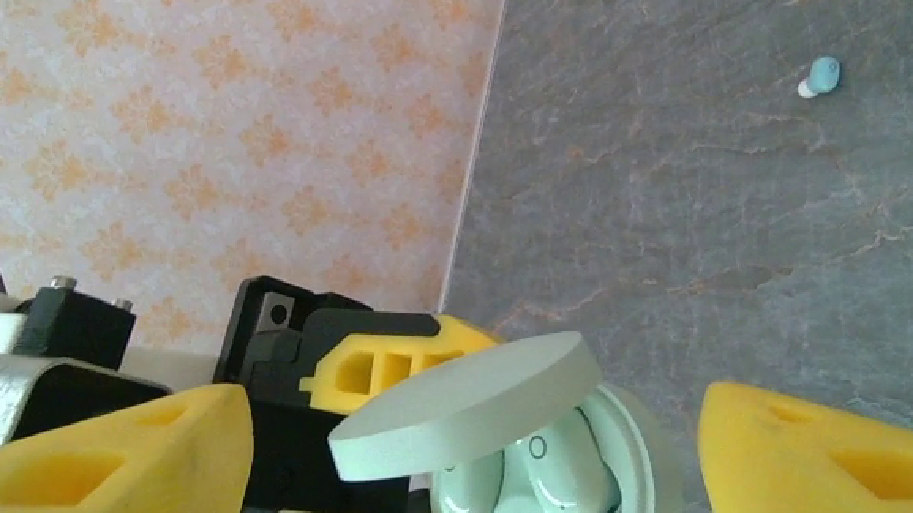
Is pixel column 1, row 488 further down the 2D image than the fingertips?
yes

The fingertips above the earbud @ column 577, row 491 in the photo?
yes

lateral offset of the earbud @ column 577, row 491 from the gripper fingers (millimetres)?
right 18 mm

